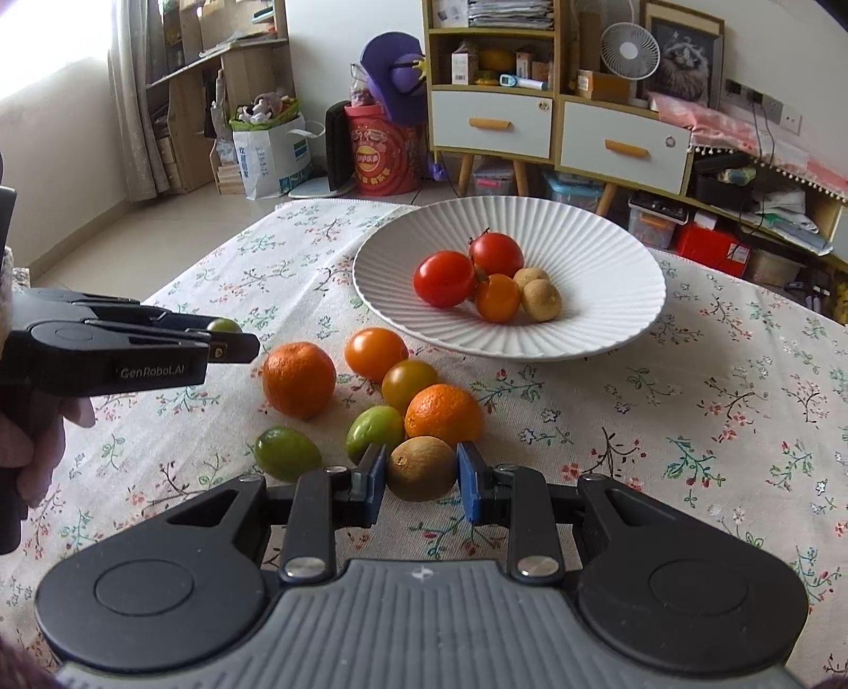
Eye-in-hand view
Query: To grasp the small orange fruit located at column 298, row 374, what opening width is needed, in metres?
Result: I'd say 0.041 metres.
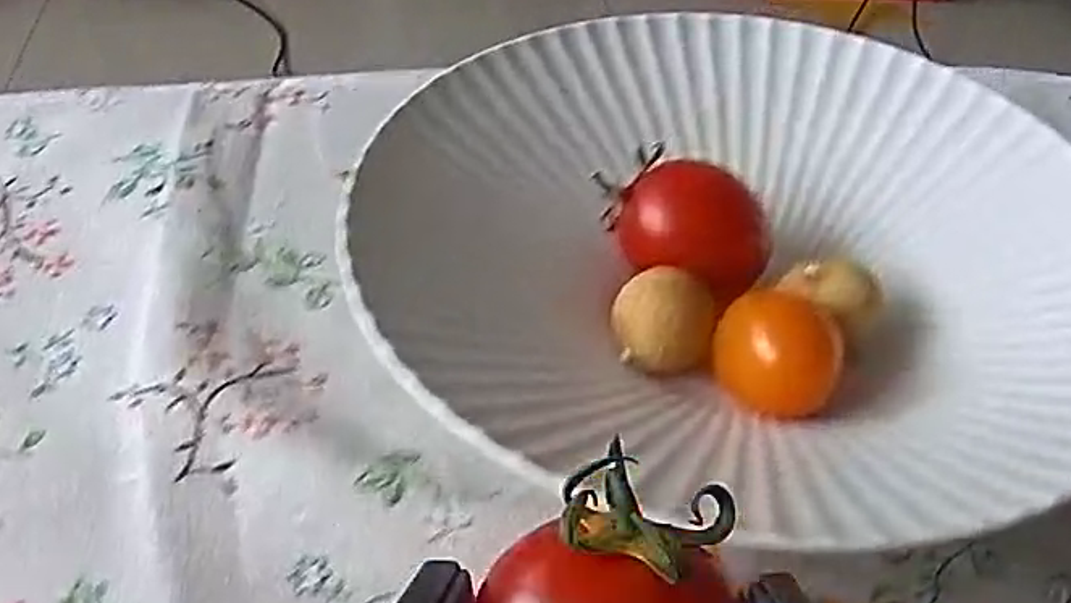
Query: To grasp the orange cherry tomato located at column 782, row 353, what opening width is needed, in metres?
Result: I'd say 0.031 metres.
